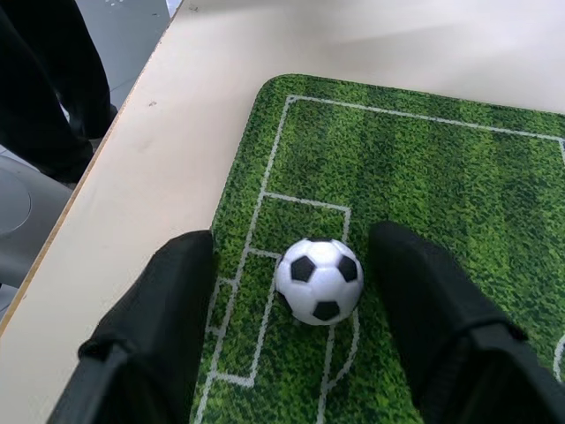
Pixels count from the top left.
To grasp the ball, the gripper must open about 0.02 metres.
The depth of the ball is 0.09 metres.
